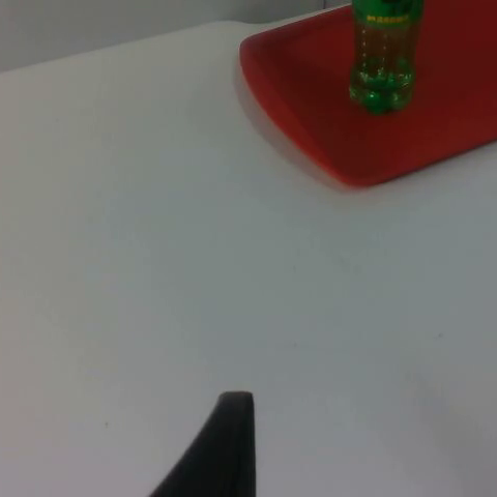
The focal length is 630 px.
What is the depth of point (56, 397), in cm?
44.5
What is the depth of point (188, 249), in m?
0.53
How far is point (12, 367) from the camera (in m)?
0.46
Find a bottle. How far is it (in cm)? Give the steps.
Pixel: (385, 23)
Endpoints: (355, 54), (413, 57)
Size in pixels = √((413 - 355)² + (57 - 54)²) = 58 px
Real size ≈ 5.2 cm
Distance = focal length · real size / size in pixels = 630 · 5.2 / 58 = 56.5 cm
